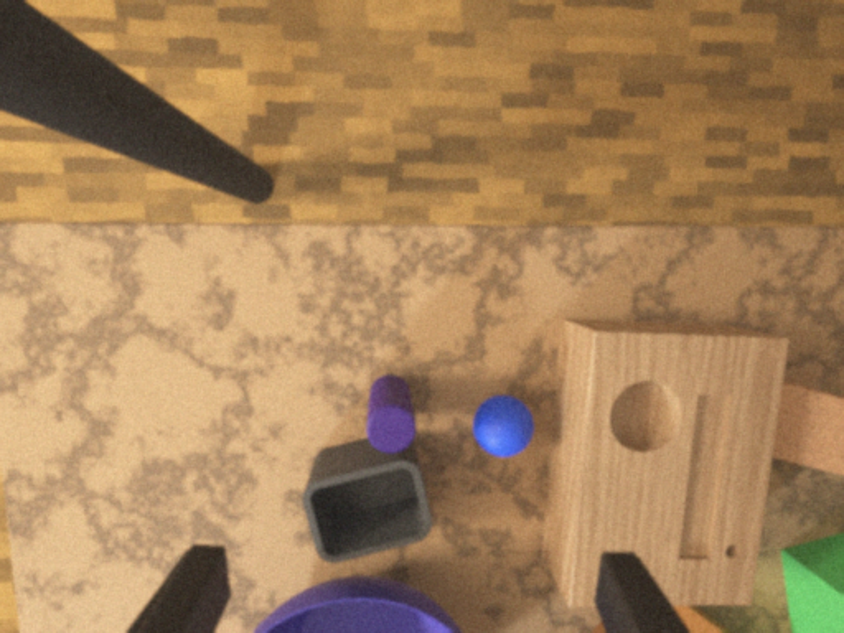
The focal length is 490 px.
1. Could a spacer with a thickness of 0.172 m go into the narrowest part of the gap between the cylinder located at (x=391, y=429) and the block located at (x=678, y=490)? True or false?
False
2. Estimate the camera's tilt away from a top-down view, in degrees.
9
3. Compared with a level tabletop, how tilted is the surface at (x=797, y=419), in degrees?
0
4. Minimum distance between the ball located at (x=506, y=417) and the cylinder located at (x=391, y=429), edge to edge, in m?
0.047
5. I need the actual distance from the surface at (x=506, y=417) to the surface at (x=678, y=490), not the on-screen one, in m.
0.123
